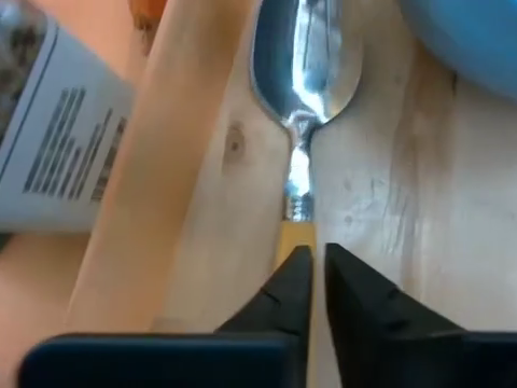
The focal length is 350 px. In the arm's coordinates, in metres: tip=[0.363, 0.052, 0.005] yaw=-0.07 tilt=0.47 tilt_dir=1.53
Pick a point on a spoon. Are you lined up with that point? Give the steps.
Spoon: pixel (303, 65)
Going straight down, the gripper lands at: (313, 255)
Gap right in the picture ≈ -0.003 m
Gap up in the picture ≈ 0.071 m
Picture right, in the arm's axes = (cos(yaw), sin(yaw)) = (cos(-0.07), sin(-0.07)) = (0.998, -0.070)
Picture up, in the arm's axes = (-sin(yaw), cos(yaw)) = (0.070, 0.998)
Move = gap right × picture right + gap up × picture up = -0.003 × (0.998, -0.070) + 0.071 × (0.070, 0.998) = (0.002, 0.071) m
Goal = tip + move = (0.363, 0.052) + (0.002, 0.071) = (0.365, 0.123) m
Length of the move = √(0.002² + 0.071²) = 0.071 m
Lined up (within 0.02 m)? 0.071 ≥ 0.02, so no
